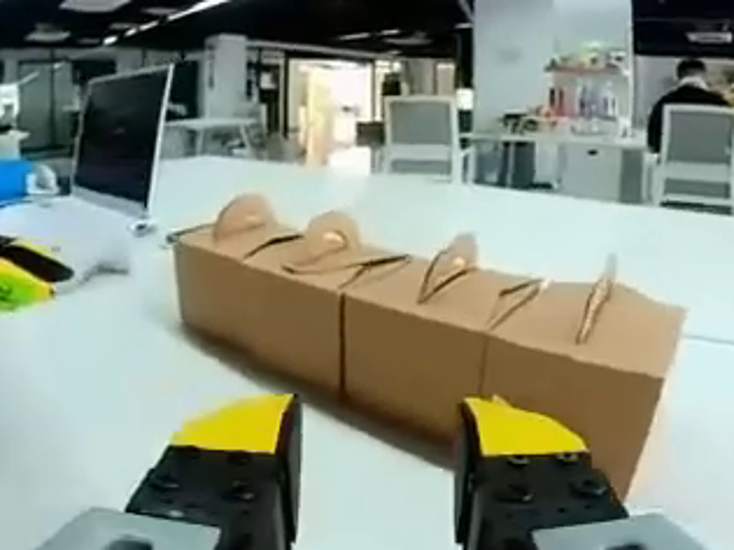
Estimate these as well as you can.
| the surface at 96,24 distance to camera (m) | 4.37 |
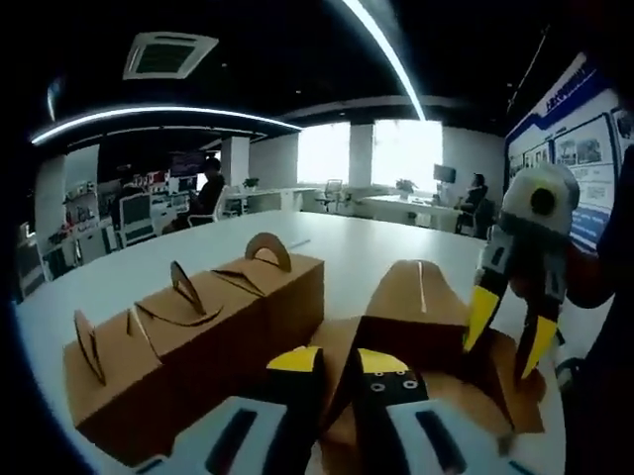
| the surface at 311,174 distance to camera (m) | 5.19 |
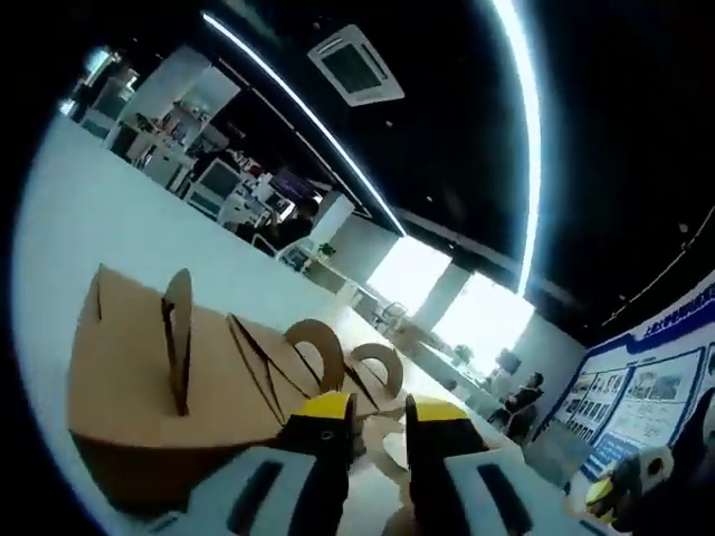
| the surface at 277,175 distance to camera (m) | 2.67 |
